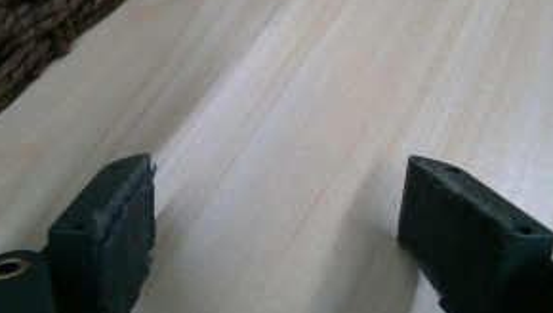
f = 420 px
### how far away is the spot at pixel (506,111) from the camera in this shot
Roughly 13.4cm from the viewpoint.

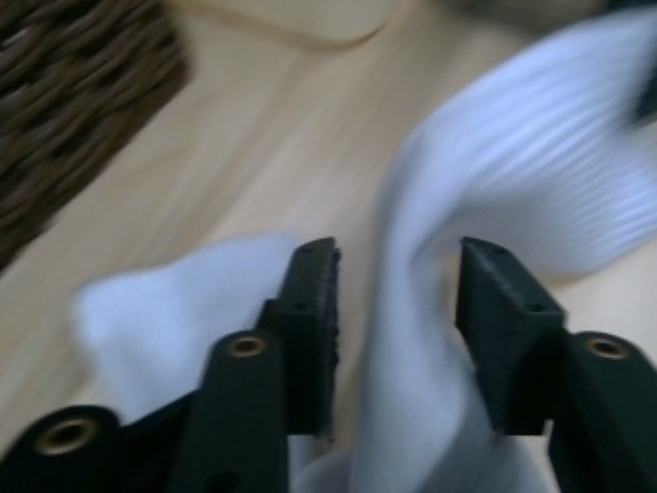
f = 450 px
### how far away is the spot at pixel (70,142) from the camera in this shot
Roughly 14.9cm from the viewpoint.

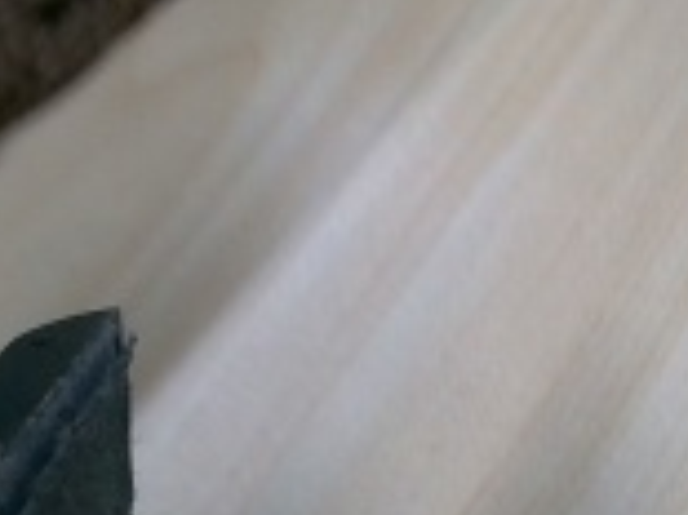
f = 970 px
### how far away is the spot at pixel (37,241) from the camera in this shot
Roughly 15.0cm from the viewpoint.

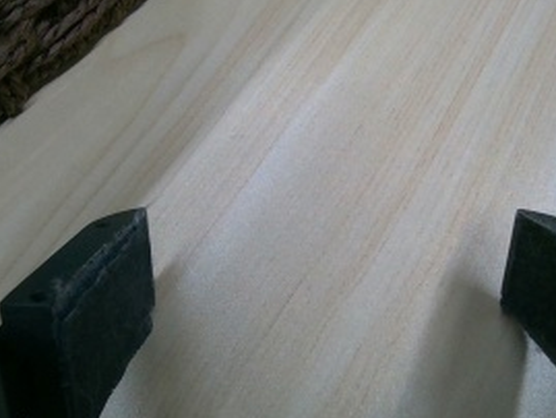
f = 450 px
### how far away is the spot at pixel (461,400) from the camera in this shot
Roughly 9.2cm from the viewpoint.

